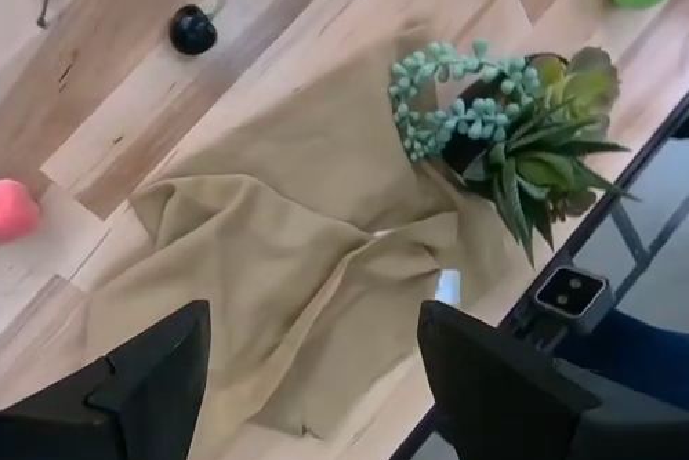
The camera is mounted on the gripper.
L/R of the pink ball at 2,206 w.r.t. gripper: left
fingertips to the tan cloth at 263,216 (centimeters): 18.0
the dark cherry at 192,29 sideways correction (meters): left: 0.060
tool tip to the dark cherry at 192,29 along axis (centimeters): 17.1
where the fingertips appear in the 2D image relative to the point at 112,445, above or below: above
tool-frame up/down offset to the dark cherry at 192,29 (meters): up: 0.083
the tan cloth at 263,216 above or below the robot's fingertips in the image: above
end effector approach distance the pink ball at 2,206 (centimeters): 11.8
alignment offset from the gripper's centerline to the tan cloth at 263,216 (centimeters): left: 2.4; down: 2.4
